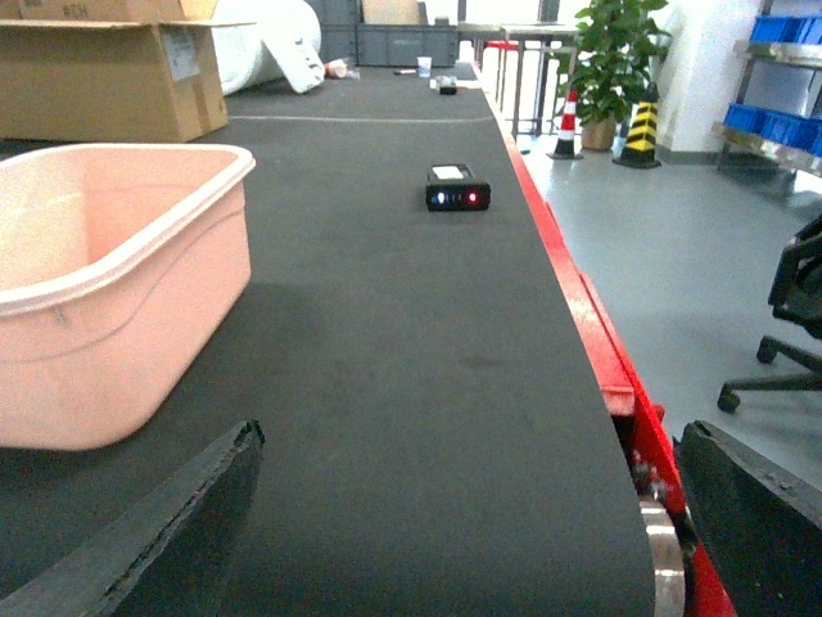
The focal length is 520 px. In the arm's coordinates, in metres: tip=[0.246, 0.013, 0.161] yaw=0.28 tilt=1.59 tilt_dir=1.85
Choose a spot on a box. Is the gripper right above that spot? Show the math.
Box: pixel (102, 282)
Where the gripper would land: below the image
Offset right in the image ~ -0.189 m
Offset up in the image ~ 0.181 m
Image right, in the arm's axes = (cos(yaw), sin(yaw)) = (cos(0.28), sin(0.28)) = (0.961, 0.276)
Image up, in the arm's axes = (-sin(yaw), cos(yaw)) = (-0.276, 0.961)
Move = offset right * image right + offset up * image up = -0.189 * (0.961, 0.276) + 0.181 * (-0.276, 0.961) = (-0.232, 0.122) m
Target = tip + move = (0.246, 0.013) + (-0.232, 0.122) = (0.014, 0.135) m
Distance to move = sqrt((-0.232)**2 + 0.122**2) = 0.262 m
Lined up (within 0.02 m)? 0.262 >= 0.02, so no
